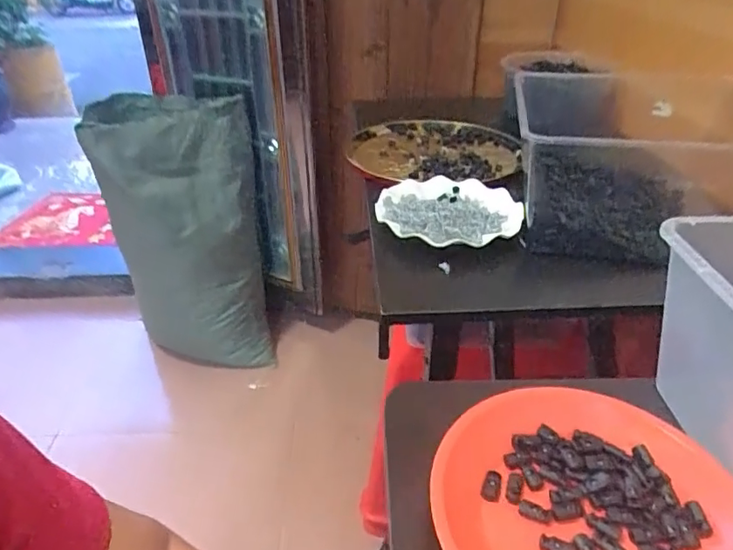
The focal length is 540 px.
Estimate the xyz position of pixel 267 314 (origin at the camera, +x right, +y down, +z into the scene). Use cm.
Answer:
(-31.9, 12.8, 172.9)

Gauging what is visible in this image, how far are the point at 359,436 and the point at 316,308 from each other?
448mm

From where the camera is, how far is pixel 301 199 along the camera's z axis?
5.001 ft

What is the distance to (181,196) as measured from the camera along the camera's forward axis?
1.32 m

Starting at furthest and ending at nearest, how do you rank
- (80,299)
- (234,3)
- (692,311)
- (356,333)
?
(80,299)
(356,333)
(234,3)
(692,311)

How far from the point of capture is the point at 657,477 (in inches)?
14.43

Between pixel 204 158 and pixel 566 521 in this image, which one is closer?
pixel 566 521

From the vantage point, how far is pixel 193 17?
50.41 inches

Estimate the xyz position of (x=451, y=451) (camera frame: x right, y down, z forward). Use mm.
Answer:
(58, 121, 368)

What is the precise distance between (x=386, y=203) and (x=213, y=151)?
808mm

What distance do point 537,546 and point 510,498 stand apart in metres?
0.04

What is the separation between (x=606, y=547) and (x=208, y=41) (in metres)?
1.33

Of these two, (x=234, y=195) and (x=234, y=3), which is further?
(x=234, y=195)

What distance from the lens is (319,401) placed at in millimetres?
1472

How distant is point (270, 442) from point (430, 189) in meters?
0.99

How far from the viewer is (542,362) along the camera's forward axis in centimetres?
59.9

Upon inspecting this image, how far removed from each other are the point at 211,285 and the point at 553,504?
41.99 inches

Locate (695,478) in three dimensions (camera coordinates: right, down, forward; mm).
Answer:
(220, 136, 358)

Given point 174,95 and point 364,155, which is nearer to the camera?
point 364,155

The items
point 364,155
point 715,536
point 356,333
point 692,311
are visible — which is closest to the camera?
point 715,536

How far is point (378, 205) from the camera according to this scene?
694mm

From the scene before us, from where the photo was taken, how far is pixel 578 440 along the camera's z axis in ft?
1.27

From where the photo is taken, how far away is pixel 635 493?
0.35 m
